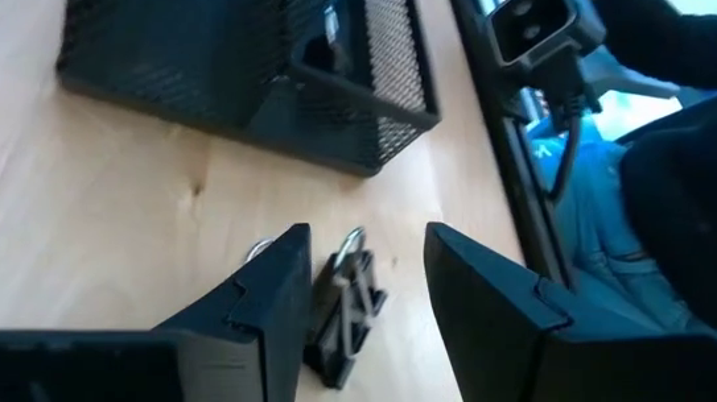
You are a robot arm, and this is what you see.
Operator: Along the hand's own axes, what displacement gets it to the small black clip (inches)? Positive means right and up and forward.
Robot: [-0.1, -0.8, +0.2]
